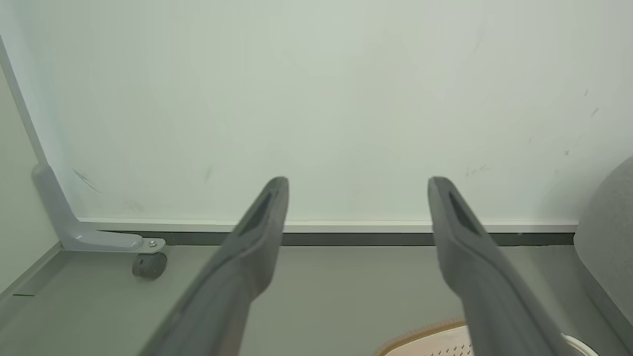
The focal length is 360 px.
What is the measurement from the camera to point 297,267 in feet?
2.550

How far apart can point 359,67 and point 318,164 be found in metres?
0.212

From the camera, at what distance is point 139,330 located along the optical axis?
25.67 inches

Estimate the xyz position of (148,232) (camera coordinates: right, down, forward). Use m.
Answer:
(-0.374, 0.122, 0.822)

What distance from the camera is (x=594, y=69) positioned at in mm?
596

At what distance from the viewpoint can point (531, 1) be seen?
55.5cm

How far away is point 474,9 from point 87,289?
0.909m

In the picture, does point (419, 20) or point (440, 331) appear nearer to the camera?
point (440, 331)

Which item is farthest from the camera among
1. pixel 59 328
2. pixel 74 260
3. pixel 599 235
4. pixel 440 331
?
pixel 74 260

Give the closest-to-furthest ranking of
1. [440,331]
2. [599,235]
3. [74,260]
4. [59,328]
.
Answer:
[440,331]
[599,235]
[59,328]
[74,260]

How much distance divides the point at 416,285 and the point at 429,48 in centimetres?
47.5

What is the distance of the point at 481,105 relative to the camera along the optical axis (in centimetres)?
64.7

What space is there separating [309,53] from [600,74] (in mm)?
554

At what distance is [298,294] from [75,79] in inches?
22.96

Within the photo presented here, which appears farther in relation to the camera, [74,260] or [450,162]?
[74,260]

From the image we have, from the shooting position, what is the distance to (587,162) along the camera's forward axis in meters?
0.685

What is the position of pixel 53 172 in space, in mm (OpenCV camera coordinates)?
(-501, -11, 709)

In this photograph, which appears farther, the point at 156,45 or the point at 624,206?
the point at 156,45

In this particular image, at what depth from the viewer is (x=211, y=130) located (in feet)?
2.322

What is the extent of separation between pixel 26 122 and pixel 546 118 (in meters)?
0.973

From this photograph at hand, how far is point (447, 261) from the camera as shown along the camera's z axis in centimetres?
9.1

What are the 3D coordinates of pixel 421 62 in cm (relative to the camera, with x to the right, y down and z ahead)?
(19.3, -21.1, 61.9)

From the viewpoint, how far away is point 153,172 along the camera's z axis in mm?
760
